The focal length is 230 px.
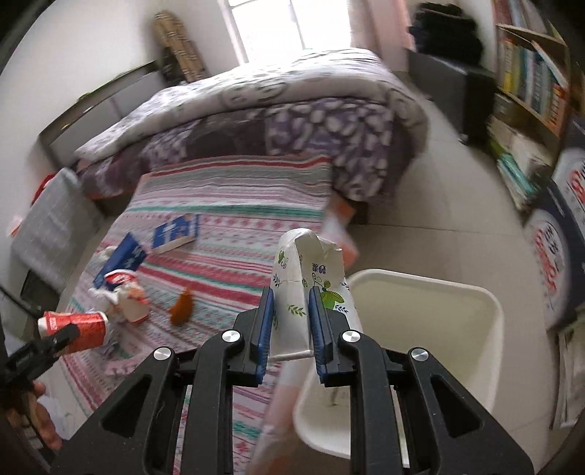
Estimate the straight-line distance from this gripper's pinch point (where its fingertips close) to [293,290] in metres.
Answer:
0.023

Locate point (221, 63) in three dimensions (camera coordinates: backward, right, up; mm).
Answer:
(-2003, -854, 2105)

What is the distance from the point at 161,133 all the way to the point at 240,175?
1.603 feet

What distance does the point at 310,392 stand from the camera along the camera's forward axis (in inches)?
7.72

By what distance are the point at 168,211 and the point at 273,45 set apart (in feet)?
8.169

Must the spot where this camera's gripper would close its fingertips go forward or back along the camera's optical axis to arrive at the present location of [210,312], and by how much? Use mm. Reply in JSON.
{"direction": "forward", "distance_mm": 151}

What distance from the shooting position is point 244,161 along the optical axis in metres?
0.504

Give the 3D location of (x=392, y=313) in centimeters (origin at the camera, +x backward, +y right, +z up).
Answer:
(-27.2, 13.5, -10.1)

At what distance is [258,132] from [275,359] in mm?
497

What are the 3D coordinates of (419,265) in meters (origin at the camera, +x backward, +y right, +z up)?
(-0.527, 0.335, -0.070)

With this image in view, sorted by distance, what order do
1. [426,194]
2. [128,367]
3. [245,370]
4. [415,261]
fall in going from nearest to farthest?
[245,370], [128,367], [415,261], [426,194]

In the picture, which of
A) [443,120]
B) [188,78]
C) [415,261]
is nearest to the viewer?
[415,261]

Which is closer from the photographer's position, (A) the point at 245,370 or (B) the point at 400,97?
(A) the point at 245,370

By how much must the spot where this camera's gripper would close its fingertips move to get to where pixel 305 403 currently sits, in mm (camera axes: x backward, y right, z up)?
(-60, 12, -135)

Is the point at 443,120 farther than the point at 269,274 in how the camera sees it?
Yes

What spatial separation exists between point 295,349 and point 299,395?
0.158 meters

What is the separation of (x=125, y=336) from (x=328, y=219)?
16.08 inches

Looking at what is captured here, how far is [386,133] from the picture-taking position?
0.412 m

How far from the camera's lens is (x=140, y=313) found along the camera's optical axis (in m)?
0.283

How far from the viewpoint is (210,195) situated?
44.4 cm

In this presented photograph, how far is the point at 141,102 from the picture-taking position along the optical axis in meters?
1.525

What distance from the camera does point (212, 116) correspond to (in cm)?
56.5

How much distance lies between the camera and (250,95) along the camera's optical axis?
0.499 metres

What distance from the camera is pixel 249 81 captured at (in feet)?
1.714

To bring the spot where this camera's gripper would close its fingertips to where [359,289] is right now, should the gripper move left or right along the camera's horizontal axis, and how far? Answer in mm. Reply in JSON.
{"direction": "right", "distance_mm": 82}

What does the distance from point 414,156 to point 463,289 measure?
379 millimetres

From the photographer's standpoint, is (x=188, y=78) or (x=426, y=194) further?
(x=188, y=78)
